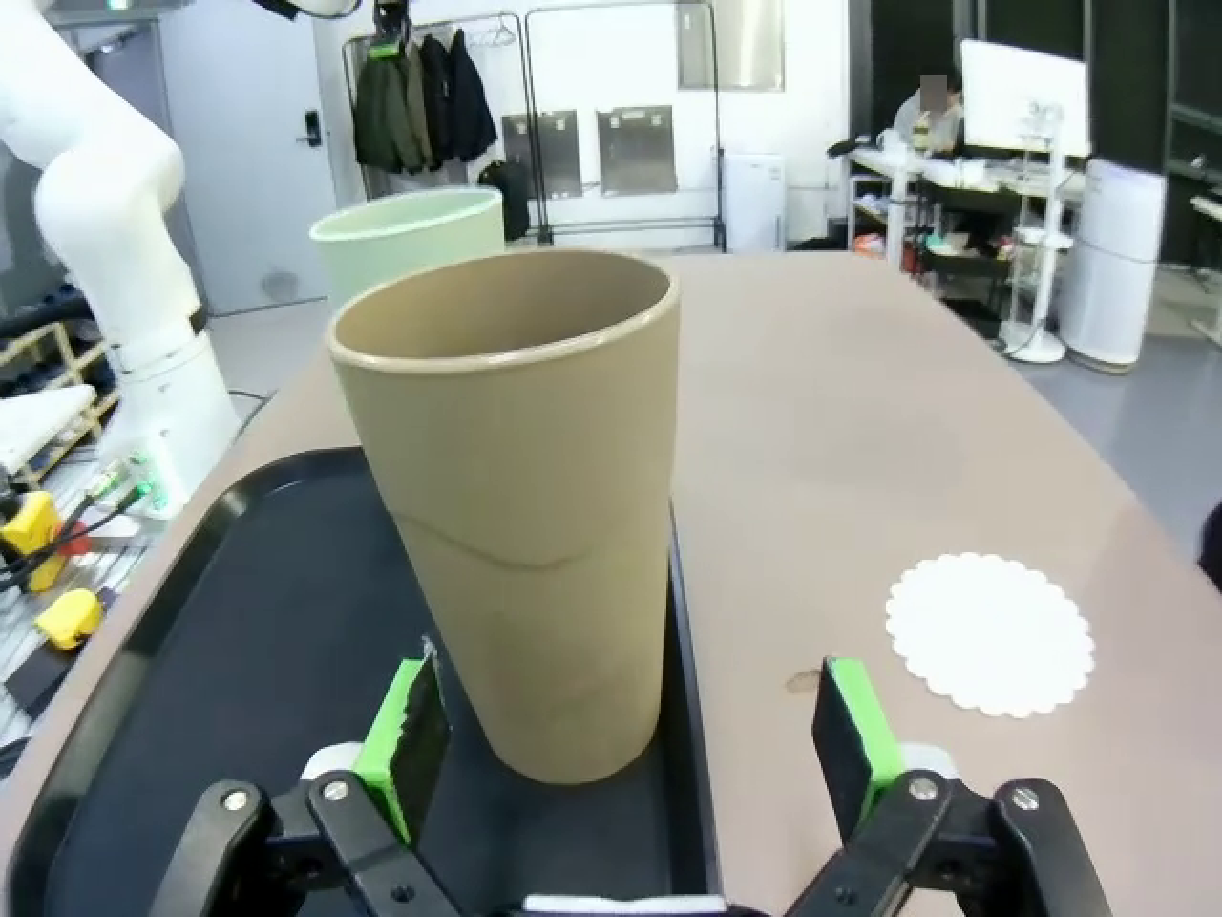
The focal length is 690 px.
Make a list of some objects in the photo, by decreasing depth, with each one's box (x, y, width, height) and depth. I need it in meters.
- black backpack: [477, 160, 52, 81], 3.487 m
- hanging jacket: [449, 29, 49, 133], 3.292 m
- hanging jacket: [353, 57, 71, 115], 3.256 m
- hanging jacket: [407, 44, 32, 126], 3.164 m
- hanging jacket: [420, 36, 33, 132], 3.023 m
- white desk: [848, 147, 238, 120], 2.327 m
- white air purifier: [1058, 159, 109, 214], 2.219 m
- white monitor: [962, 40, 128, 119], 1.987 m
- white desk: [0, 252, 1222, 665], 0.408 m
- black tray: [6, 449, 714, 468], 0.290 m
- white scalloped coaster: [886, 552, 208, 166], 0.260 m
- light green cup: [309, 185, 195, 123], 0.245 m
- brown cup: [328, 250, 352, 533], 0.131 m

